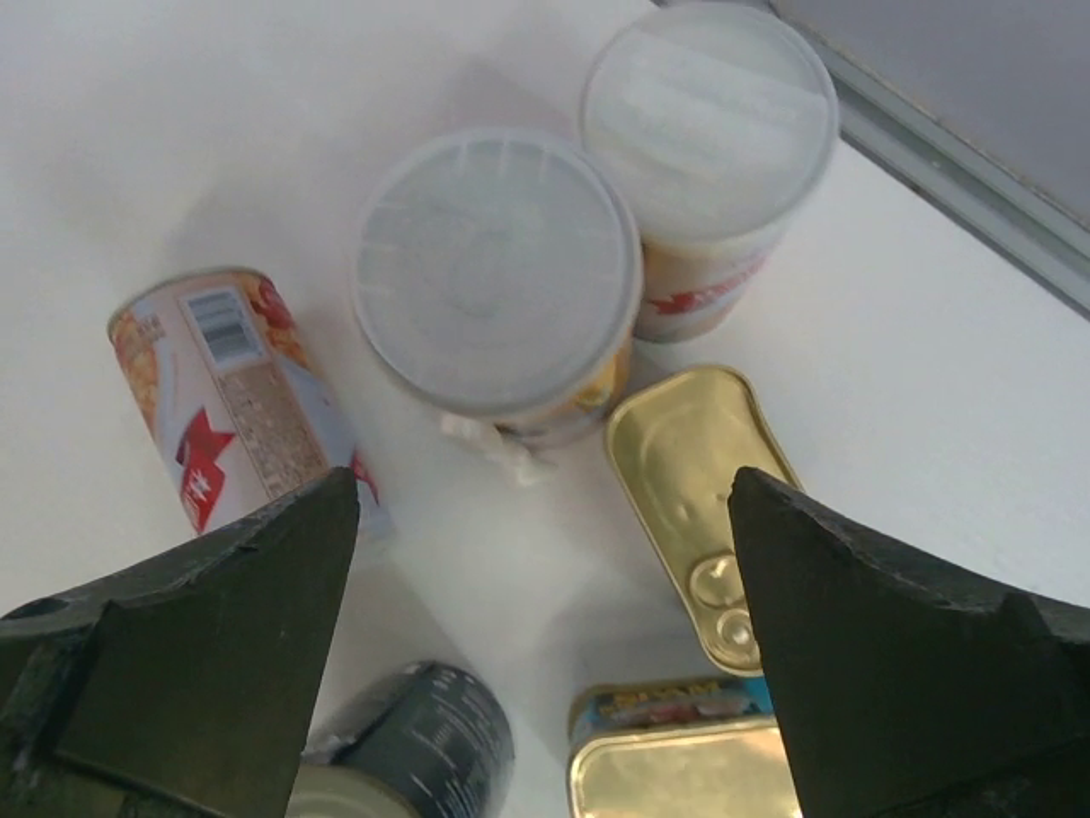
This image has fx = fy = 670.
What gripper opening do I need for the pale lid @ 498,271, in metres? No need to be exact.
roughly 0.07 metres
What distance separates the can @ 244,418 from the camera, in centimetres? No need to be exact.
Roughly 23 centimetres.
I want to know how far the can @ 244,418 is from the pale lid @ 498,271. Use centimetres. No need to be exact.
It's about 13 centimetres.
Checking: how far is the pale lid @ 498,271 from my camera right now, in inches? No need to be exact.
It's about 6 inches away.
